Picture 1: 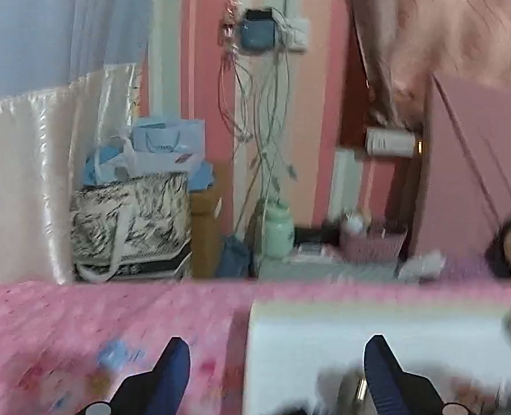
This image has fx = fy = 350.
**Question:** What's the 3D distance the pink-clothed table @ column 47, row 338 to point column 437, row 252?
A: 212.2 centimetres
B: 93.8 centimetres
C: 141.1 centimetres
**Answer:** B

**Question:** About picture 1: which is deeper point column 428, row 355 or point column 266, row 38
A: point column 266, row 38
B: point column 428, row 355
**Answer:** A

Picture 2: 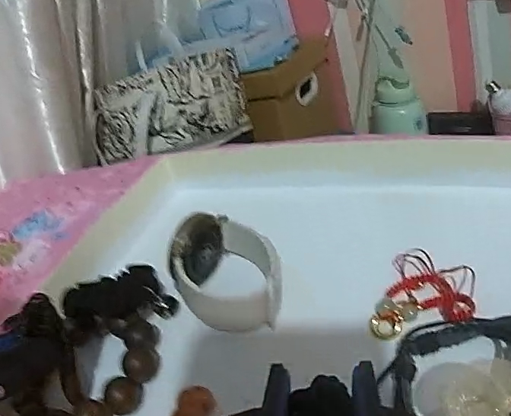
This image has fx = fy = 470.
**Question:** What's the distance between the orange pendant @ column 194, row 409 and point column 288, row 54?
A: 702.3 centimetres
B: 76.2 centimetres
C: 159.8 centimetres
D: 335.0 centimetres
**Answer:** B

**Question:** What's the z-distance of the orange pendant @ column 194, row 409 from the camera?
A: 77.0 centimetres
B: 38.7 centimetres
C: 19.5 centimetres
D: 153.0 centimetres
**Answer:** C

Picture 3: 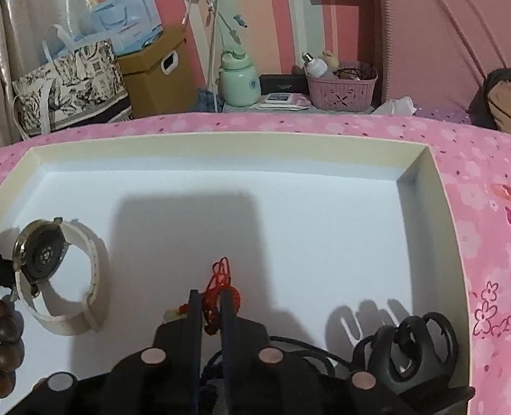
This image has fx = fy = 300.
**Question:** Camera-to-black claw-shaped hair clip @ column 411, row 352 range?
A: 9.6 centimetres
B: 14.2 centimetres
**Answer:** A

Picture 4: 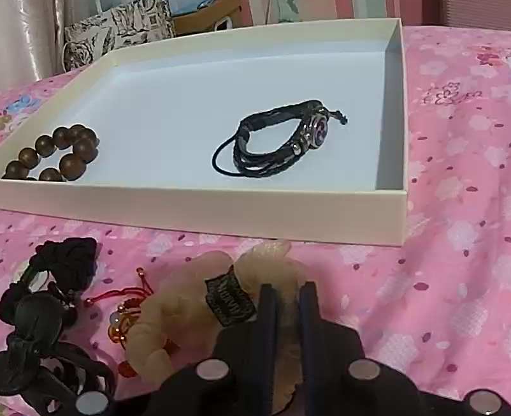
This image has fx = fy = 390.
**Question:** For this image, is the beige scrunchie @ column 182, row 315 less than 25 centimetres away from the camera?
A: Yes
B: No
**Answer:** A

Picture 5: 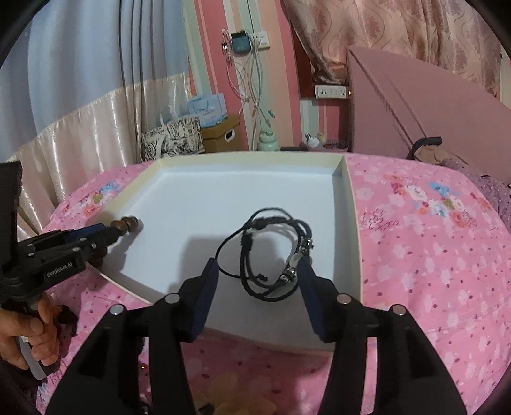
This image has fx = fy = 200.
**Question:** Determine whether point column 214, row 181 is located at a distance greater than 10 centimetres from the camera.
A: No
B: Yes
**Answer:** B

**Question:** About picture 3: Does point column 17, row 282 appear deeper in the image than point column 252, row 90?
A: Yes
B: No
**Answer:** B

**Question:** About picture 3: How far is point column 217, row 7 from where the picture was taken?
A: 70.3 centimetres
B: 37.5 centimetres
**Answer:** A

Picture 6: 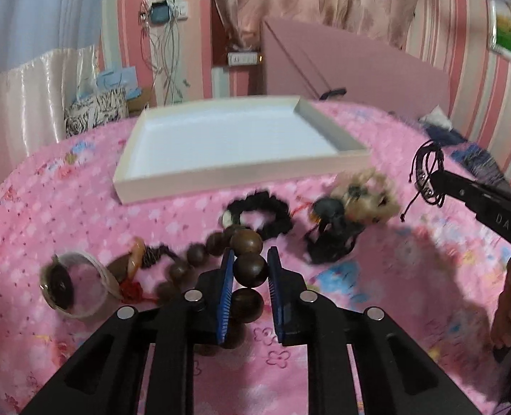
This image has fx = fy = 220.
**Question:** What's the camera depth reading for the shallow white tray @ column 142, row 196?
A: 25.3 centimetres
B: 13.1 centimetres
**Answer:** A

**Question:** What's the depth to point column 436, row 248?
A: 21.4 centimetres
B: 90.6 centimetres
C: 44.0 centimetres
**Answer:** A

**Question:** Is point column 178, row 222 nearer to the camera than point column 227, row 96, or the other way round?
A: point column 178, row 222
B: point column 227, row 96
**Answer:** A

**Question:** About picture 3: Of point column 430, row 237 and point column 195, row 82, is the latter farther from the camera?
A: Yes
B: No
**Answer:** A

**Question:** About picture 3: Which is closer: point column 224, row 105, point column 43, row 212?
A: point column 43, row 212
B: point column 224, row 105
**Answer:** A

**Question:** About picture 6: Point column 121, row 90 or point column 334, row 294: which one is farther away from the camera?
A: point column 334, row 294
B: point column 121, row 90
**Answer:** B

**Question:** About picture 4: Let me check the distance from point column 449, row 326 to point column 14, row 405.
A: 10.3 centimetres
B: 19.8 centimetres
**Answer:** B

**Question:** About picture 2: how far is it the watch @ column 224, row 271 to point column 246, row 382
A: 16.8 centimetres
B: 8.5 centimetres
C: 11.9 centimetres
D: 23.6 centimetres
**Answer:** B

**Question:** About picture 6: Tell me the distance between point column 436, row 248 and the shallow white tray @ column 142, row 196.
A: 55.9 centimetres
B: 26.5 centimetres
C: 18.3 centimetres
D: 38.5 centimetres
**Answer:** D

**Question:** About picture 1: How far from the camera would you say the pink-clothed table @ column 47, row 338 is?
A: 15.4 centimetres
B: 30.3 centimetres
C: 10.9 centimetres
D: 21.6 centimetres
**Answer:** B

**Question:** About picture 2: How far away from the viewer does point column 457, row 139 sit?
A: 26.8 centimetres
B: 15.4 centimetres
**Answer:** A

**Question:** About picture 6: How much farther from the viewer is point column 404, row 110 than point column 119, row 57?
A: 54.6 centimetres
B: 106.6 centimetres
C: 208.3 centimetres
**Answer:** A

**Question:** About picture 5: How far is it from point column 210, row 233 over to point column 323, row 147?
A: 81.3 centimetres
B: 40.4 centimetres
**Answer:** A

